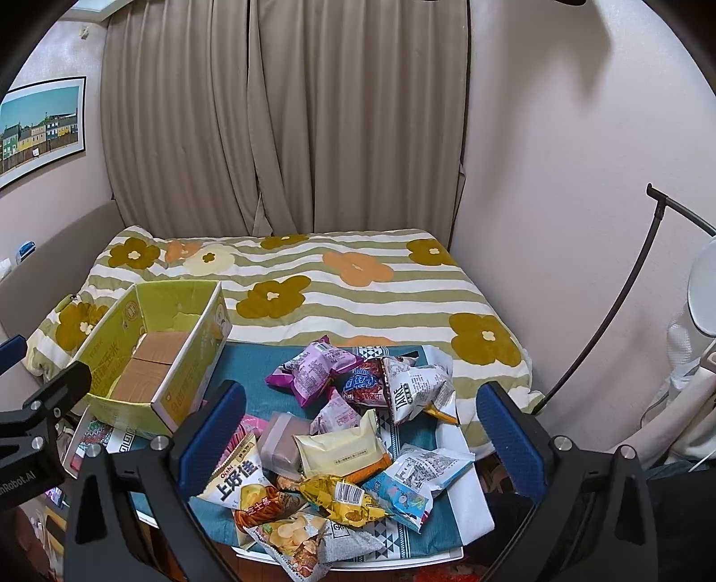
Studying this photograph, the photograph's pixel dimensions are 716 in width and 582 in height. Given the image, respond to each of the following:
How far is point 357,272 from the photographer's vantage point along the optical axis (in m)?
1.087

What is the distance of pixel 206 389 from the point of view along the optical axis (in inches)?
16.80

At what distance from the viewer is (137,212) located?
123.1 centimetres

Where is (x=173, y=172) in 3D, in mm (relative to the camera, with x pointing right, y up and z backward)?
(-1056, 762, -1185)

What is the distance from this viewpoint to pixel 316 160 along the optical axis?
133.6cm

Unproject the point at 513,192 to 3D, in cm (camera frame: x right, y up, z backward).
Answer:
(65.2, 46.9, -94.1)

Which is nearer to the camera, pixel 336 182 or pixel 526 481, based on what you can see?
pixel 526 481

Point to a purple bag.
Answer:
(313, 367)

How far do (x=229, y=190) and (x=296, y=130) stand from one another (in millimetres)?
486

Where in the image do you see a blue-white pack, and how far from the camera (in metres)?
[416,479], 0.264 metres

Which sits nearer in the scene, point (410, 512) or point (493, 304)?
point (410, 512)

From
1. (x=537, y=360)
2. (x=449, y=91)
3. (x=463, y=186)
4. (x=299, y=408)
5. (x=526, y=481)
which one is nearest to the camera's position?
(x=526, y=481)

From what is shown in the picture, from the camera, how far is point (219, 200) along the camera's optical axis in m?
1.360

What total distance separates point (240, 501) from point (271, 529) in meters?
0.055

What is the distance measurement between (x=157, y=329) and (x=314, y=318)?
0.456 m

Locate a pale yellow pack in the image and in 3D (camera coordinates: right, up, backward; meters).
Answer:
(343, 448), at (-0.017, -0.174, -0.302)

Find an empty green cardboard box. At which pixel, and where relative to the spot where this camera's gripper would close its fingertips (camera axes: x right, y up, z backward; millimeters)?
(152, 358), offset (-444, -80, -337)

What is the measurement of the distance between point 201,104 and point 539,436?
172.2 cm

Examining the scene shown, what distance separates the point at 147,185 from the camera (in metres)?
1.162

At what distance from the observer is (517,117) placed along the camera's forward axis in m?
0.784

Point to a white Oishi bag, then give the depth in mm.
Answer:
(237,481), 246 mm

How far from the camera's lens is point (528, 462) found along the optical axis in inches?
2.55

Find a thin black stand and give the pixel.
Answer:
(621, 299)
